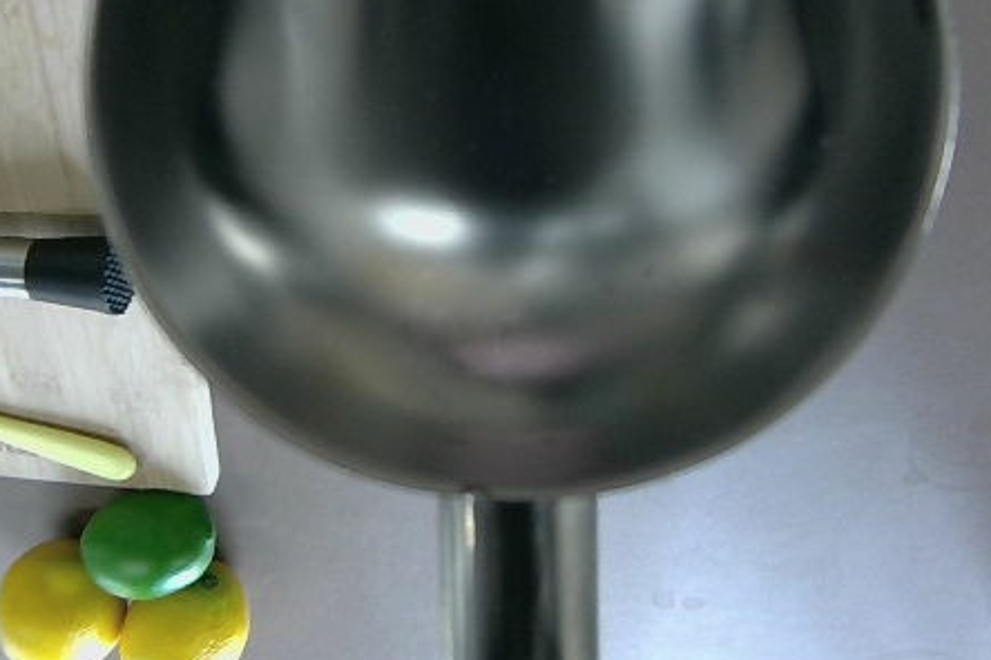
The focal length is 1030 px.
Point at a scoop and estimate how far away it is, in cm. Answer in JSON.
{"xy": [523, 92], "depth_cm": 11.8}
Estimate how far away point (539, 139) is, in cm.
11.7
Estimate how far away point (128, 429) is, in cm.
48.0
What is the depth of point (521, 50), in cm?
11.8
